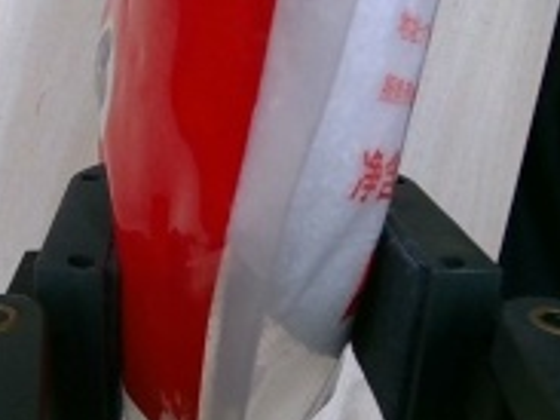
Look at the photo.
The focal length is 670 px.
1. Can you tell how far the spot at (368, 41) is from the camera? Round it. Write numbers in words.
Seven centimetres
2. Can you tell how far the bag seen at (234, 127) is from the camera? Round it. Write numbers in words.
Seven centimetres
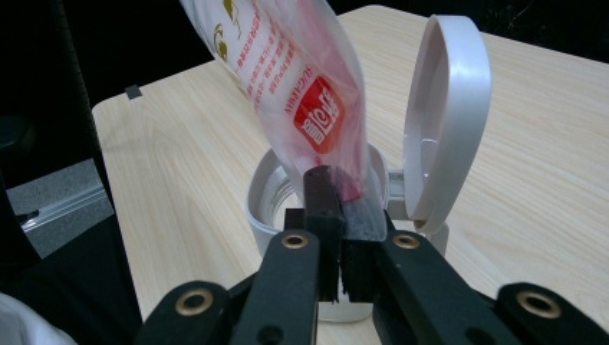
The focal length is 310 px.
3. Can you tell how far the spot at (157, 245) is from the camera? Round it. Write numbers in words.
Twenty-eight centimetres
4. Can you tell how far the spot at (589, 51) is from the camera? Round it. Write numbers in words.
One hundred thirty-two centimetres
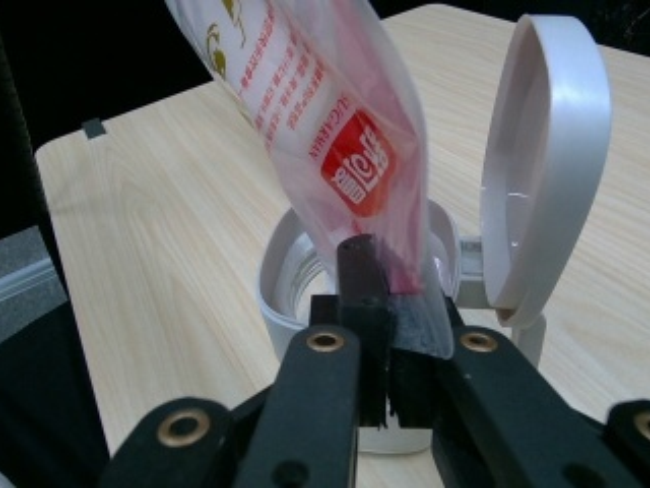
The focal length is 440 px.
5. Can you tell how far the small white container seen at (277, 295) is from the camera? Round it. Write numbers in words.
Eighteen centimetres
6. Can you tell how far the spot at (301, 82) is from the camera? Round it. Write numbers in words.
Ten centimetres
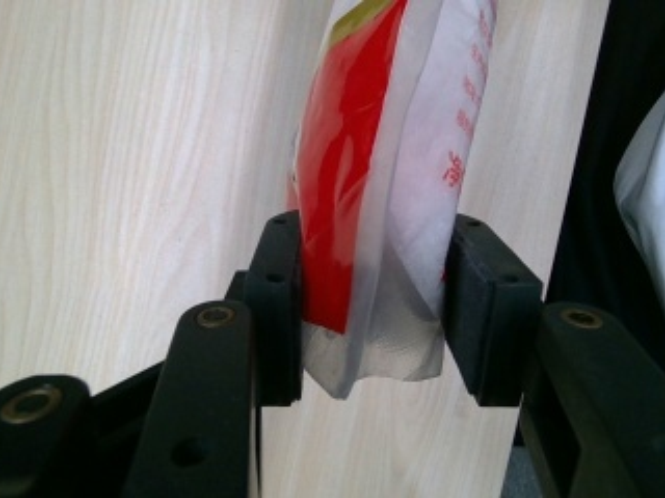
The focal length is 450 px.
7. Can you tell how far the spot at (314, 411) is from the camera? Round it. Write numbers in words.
Thirty-one centimetres
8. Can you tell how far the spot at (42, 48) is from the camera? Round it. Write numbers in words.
Thirty-three centimetres
